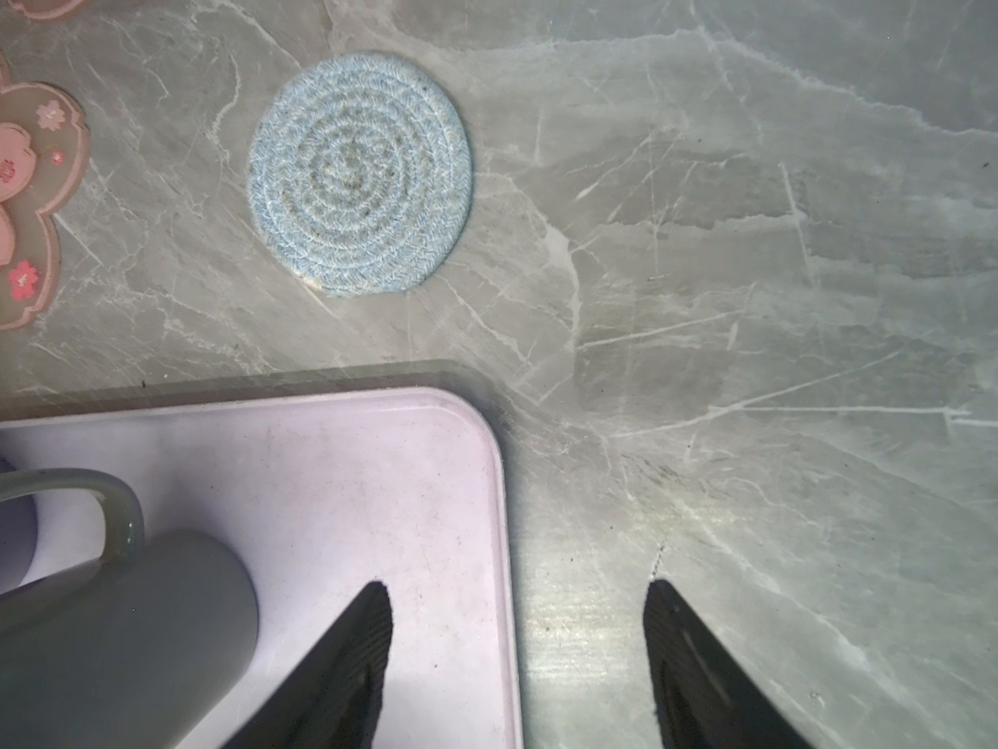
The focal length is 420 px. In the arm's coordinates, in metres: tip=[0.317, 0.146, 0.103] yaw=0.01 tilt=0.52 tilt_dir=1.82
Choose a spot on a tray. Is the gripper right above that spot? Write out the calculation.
Tray: at (345, 487)
Going straight down, the gripper lands at: (541, 494)
Gap right in the picture ≈ -0.088 m
Gap up in the picture ≈ 0.002 m
Picture right, in the arm's axes = (cos(yaw), sin(yaw)) = (cos(0.01), sin(0.01)) = (1.000, 0.010)
Picture up, in the arm's axes = (-sin(yaw), cos(yaw)) = (-0.010, 1.000)
Move = gap right × picture right + gap up × picture up = -0.088 × (1.000, 0.010) + 0.002 × (-0.010, 1.000) = (-0.088, 0.001) m
Goal = tip + move = (0.317, 0.146) + (-0.088, 0.001) = (0.229, 0.147) m
Length of the move = √((-0.088)² + 0.001²) = 0.088 m
Lined up (within 0.02 m)? 0.088 ≥ 0.02, so no
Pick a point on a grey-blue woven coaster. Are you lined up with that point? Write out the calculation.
Grey-blue woven coaster: at (358, 157)
Going straight down, the gripper lands at: (541, 494)
Gap right in the picture ≈ -0.082 m
Gap up in the picture ≈ 0.142 m
Picture right, in the arm's axes = (cos(yaw), sin(yaw)) = (cos(0.01), sin(0.01)) = (1.000, 0.010)
Picture up, in the arm's axes = (-sin(yaw), cos(yaw)) = (-0.010, 1.000)
Move = gap right × picture right + gap up × picture up = -0.082 × (1.000, 0.010) + 0.142 × (-0.010, 1.000) = (-0.083, 0.141) m
Goal = tip + move = (0.317, 0.146) + (-0.083, 0.141) = (0.234, 0.287) m
Length of the move = √((-0.083)² + 0.141²) = 0.164 m
Lined up (within 0.02 m)? 0.164 ≥ 0.02, so no
